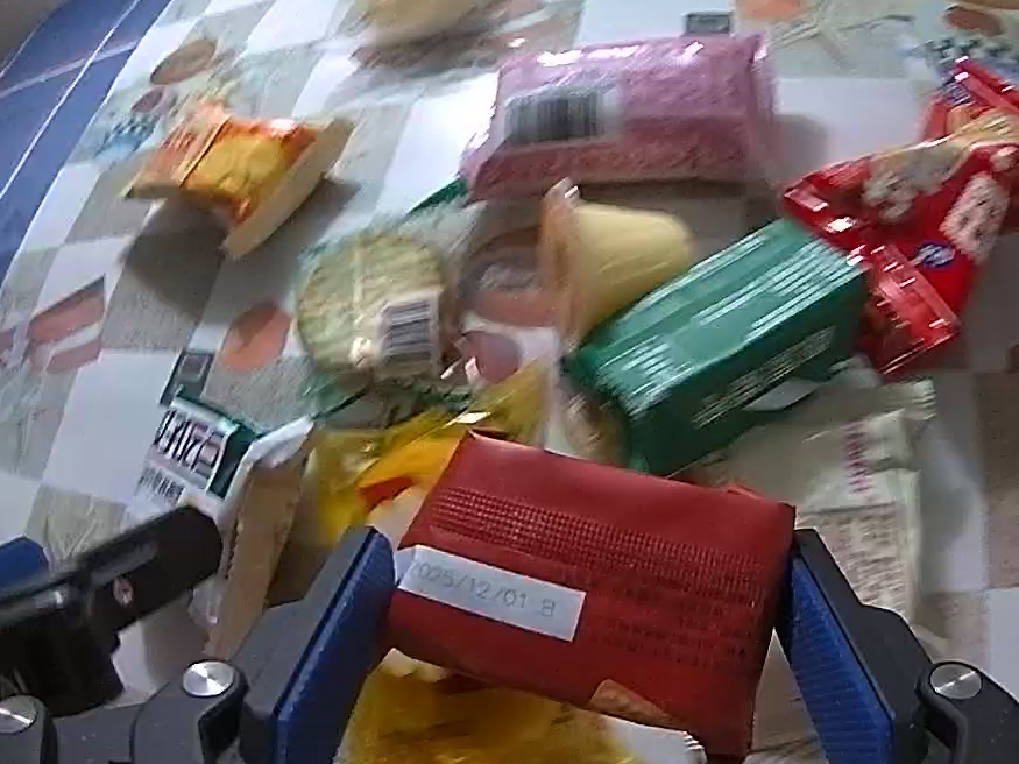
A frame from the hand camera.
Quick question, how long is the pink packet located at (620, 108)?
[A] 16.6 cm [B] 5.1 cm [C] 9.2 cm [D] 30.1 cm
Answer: [C]
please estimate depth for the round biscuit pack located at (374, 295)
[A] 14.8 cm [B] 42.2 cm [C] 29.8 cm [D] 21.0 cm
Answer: [D]
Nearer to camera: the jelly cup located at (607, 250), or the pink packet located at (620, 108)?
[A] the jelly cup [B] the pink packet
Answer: [A]
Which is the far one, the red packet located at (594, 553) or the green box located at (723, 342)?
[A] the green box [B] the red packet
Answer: [A]
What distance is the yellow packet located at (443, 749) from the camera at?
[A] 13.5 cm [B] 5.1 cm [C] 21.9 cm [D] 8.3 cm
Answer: [A]
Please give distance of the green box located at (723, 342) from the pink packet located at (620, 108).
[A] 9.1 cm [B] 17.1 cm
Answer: [A]
